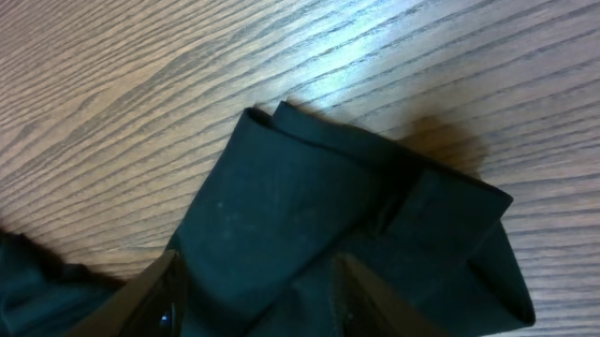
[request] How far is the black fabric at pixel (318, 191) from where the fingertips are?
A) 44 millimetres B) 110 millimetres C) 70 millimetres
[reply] B) 110 millimetres
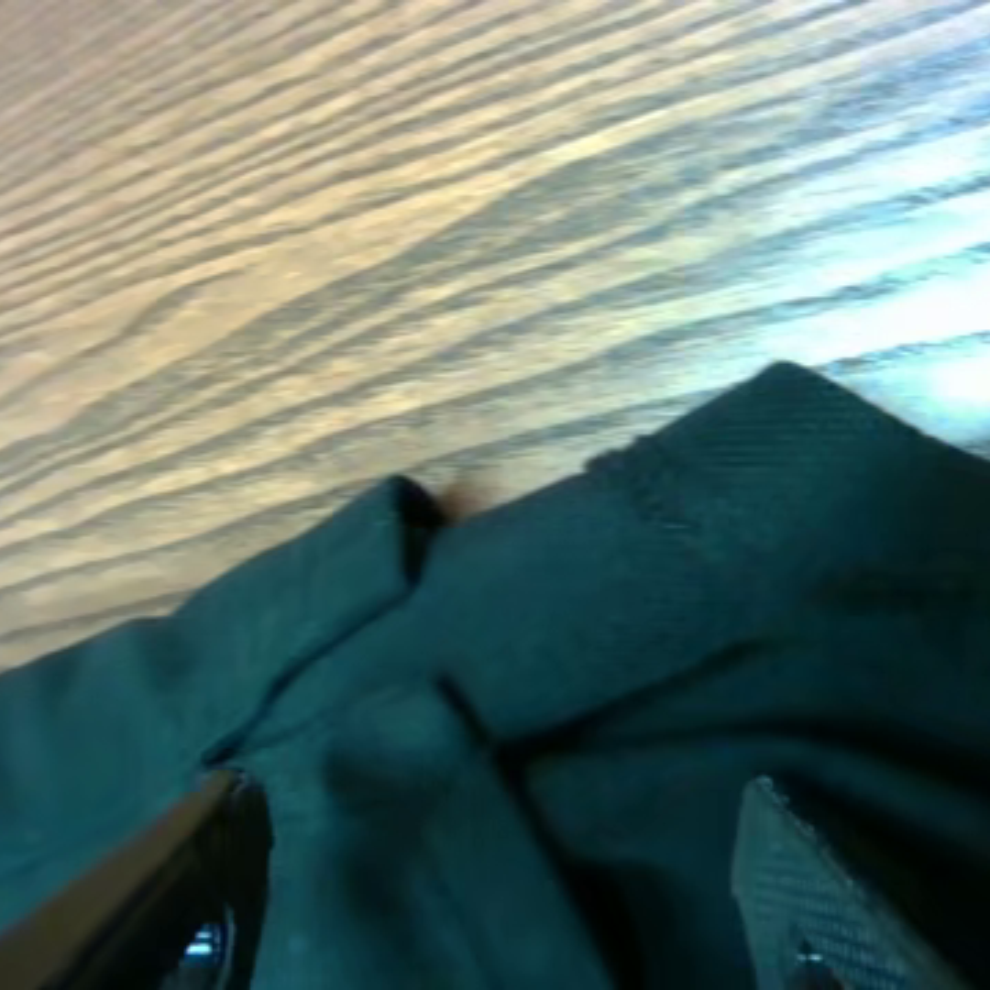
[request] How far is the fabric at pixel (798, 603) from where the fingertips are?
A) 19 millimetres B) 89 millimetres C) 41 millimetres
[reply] C) 41 millimetres
